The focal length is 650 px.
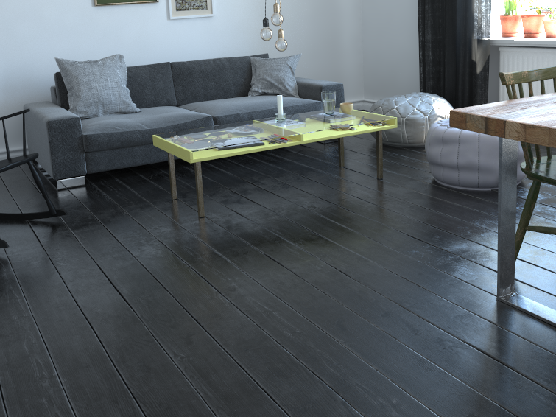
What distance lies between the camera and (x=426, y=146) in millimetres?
4030

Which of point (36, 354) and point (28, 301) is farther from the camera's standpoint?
point (28, 301)

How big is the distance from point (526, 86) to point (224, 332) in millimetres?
3654

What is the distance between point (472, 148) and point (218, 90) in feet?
7.97

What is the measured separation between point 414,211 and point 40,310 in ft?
6.48

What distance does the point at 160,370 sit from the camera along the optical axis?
215 cm

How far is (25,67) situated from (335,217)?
3031 millimetres

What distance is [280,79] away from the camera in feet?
17.8

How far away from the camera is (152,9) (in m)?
5.44

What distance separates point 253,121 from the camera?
446 inches

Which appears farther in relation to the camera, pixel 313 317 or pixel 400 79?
pixel 400 79

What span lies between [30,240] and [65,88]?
1869 mm

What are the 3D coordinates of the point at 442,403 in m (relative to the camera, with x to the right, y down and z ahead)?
(0.46, 0.54, 1.94)

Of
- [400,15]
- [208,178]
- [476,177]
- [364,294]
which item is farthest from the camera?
[400,15]

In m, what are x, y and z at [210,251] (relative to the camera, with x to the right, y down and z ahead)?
(-0.32, 0.20, 3.13)

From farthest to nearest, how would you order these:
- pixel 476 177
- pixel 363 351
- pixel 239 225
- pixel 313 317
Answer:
pixel 476 177, pixel 239 225, pixel 313 317, pixel 363 351

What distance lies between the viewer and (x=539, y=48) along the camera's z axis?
15.8 ft

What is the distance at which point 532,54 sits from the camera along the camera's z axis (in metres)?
4.89

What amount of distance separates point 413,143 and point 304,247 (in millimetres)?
2165

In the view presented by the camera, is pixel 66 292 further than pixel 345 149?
No

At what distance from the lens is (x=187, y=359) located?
7.27 ft

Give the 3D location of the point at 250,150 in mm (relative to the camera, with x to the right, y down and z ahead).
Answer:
(-151, -321, 3588)

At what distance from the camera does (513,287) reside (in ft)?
8.34
